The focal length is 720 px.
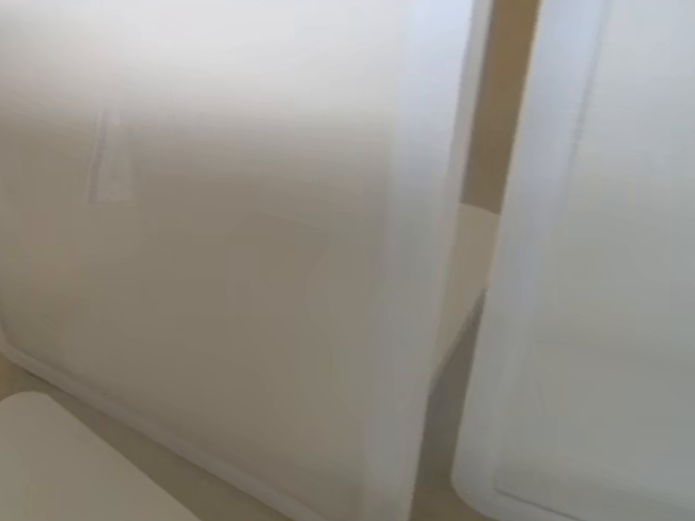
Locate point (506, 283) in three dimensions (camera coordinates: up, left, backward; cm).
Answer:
(-0.5, -3.2, -18.7)

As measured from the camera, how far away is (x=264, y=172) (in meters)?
0.16

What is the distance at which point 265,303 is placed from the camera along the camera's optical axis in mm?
182

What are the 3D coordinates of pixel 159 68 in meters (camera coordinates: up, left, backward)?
(0.038, 0.040, -0.152)

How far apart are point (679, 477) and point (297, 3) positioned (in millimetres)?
139

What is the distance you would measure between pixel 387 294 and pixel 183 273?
2.12 inches

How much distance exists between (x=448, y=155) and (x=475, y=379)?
7.9 centimetres

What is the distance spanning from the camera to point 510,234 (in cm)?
17.9

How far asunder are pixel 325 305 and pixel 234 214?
29mm

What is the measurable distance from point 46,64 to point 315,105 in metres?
0.07

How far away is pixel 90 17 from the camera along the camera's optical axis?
151 mm

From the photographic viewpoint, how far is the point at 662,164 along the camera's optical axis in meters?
0.16

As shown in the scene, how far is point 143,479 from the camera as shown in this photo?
0.779ft

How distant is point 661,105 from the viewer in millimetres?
158

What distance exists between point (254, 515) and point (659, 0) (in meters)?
0.16

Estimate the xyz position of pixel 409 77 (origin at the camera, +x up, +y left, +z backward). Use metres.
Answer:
(0.029, -0.008, -0.135)

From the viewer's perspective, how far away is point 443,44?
0.425ft

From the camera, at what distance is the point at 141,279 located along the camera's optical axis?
196 mm
